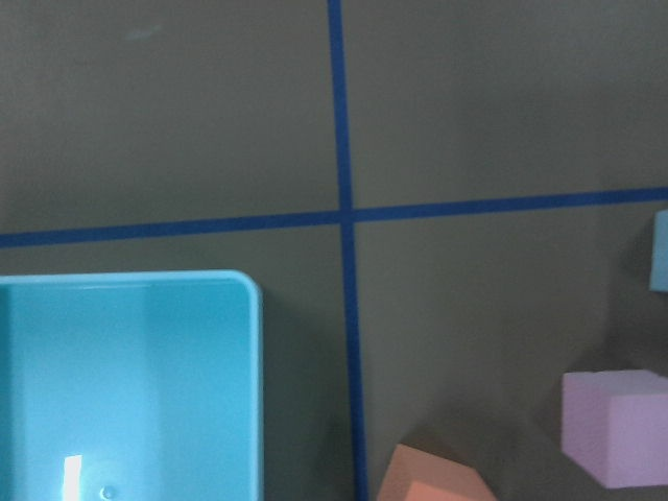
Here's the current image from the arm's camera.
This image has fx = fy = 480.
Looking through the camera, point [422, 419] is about 354 mm away.
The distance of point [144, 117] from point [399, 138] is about 184 mm.
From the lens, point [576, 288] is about 356 mm away.
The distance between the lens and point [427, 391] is 354 mm.
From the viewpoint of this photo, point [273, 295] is 350 mm away.
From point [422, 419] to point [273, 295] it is 141 mm.
